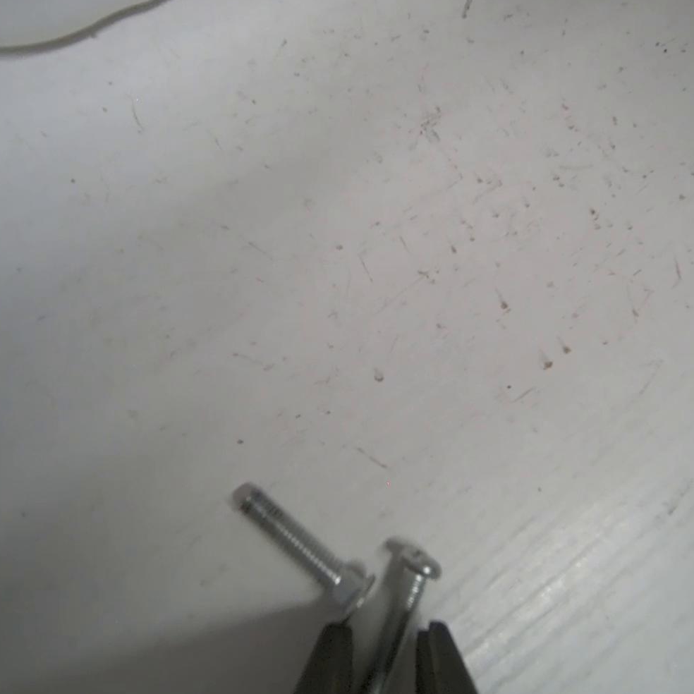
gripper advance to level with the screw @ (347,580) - 0.9 cm
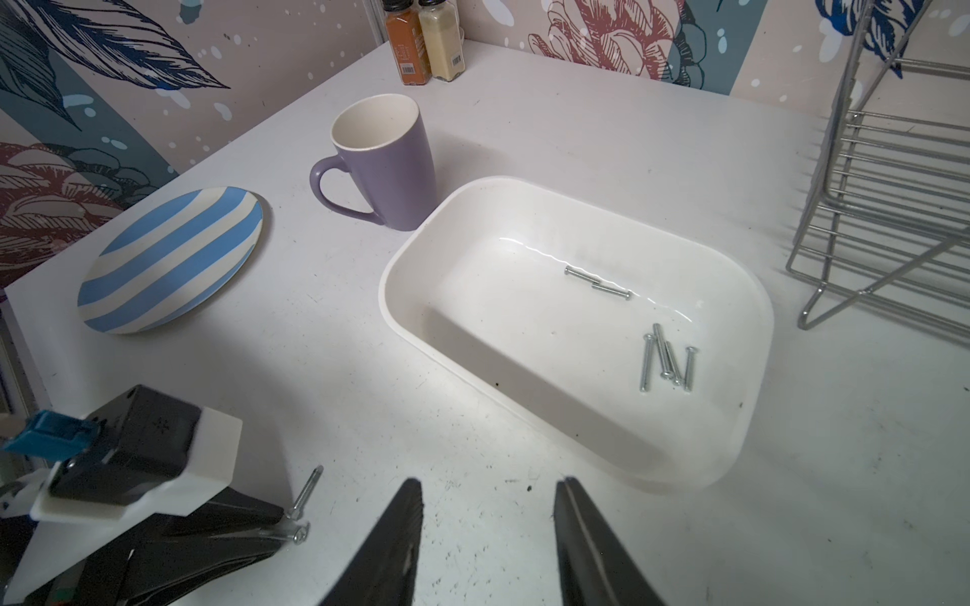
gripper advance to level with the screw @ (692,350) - 15.4 cm
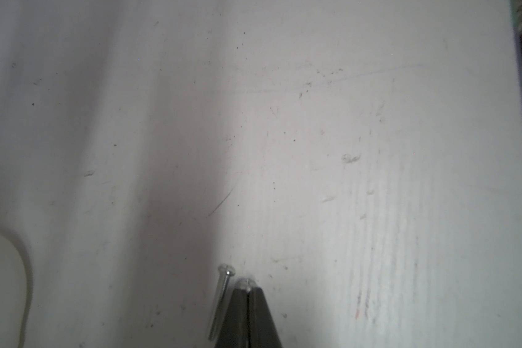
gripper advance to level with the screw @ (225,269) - 1.3 cm
